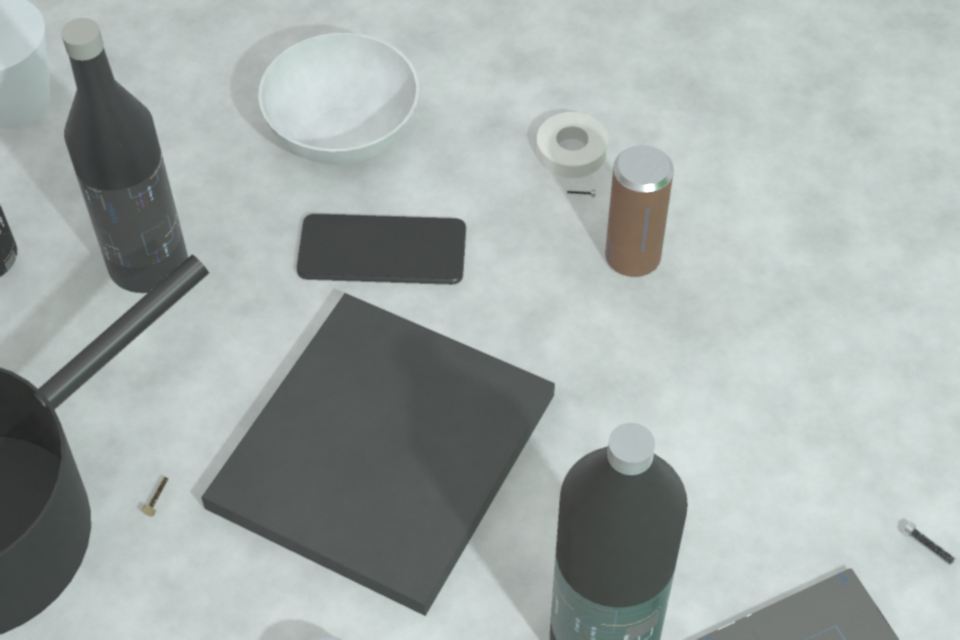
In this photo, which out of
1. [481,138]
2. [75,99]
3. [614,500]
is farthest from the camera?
[481,138]

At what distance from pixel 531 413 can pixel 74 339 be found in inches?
16.76

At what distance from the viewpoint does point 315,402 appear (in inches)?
54.78

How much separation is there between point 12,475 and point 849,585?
711mm

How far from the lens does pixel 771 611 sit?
1.290 metres

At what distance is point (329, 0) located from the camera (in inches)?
67.17

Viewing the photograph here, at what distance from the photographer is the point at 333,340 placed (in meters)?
1.429

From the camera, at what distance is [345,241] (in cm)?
151.0

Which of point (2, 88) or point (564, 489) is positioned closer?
point (564, 489)

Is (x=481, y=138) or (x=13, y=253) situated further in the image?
(x=481, y=138)

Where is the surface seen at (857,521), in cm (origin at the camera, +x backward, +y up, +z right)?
(-134.7, -17.0, 31.8)

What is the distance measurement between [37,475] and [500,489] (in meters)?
0.398

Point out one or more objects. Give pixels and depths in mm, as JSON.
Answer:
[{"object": "bottle", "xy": [617, 541], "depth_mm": 1066}]

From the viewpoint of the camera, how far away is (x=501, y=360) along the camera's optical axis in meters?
1.415

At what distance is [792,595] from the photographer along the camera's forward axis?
51.11 inches

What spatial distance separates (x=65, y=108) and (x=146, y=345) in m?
0.313

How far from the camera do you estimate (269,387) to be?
1427mm

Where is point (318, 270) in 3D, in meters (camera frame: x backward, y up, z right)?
(-1.491, 0.046, -0.151)
